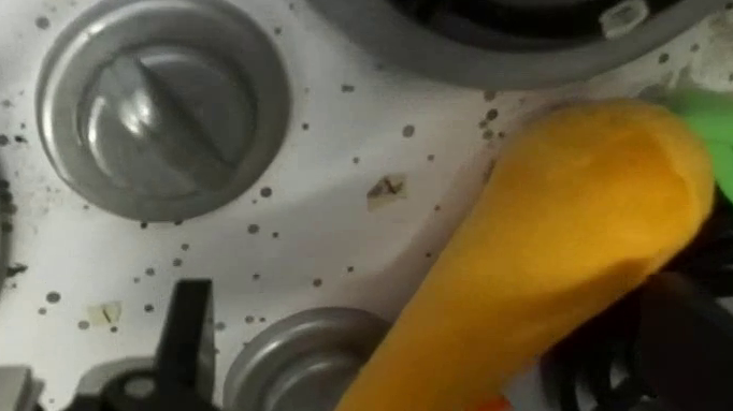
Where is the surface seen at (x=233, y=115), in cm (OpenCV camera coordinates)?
(-3.1, -2.1, 18.3)

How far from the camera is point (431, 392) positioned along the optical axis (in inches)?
7.20

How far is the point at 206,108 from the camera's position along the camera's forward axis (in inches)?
7.13

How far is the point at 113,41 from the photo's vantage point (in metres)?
0.17

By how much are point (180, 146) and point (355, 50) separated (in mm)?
49

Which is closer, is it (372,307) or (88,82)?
(88,82)

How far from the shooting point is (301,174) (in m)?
0.20

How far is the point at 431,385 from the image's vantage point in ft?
0.60

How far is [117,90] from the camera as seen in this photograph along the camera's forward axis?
170 millimetres

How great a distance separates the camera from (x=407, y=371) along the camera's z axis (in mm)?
184

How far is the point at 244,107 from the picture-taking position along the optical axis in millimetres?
182

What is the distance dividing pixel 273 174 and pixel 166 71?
0.135 feet

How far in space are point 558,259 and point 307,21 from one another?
79 mm

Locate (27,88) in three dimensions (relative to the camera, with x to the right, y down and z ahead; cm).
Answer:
(-7.8, -2.7, 17.6)

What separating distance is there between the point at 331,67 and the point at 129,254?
7.2 cm

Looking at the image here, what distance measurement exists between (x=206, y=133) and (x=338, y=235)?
0.05m

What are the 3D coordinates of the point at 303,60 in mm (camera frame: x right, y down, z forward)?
(-15, -35, 192)

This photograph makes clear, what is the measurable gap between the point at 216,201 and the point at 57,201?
0.04 m

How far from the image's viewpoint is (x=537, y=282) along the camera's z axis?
174 millimetres
